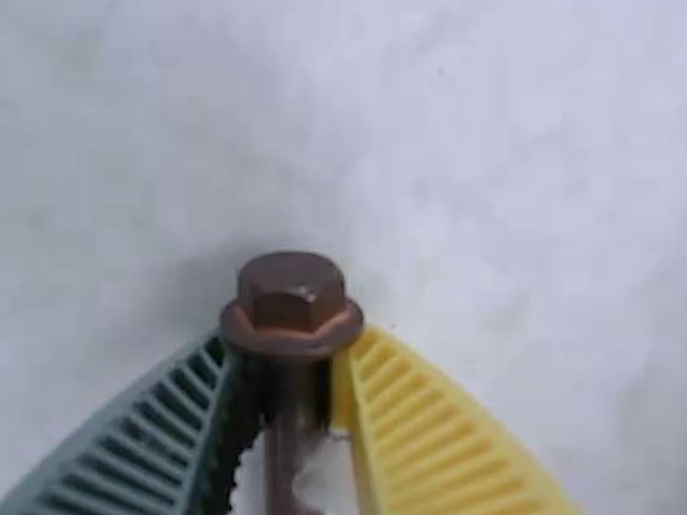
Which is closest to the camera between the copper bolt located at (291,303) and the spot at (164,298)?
The copper bolt located at (291,303)
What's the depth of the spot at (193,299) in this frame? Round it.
Roughly 13 cm
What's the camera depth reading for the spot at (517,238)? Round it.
Roughly 14 cm
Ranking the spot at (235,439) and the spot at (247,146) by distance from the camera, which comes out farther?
The spot at (247,146)
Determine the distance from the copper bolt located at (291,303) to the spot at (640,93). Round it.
Roughly 7 cm
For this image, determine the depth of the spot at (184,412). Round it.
Roughly 10 cm
